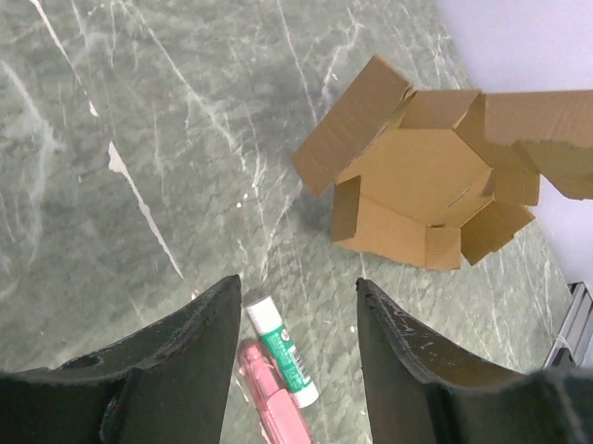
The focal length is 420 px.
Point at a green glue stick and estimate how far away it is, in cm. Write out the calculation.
Location: (266, 318)
Endpoints: (257, 302), (308, 404)
Size in pixels = √((308 - 257)² + (404 - 302)²) = 114 px
Actual size ≈ 8.1 cm
Distance = focal length · actual size / size in pixels = 420 · 8.1 / 114 = 29.8 cm
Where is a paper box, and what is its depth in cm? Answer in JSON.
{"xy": [435, 187], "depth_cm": 40.0}
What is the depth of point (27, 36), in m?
0.261
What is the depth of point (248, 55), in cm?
37.8
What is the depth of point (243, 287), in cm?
31.0
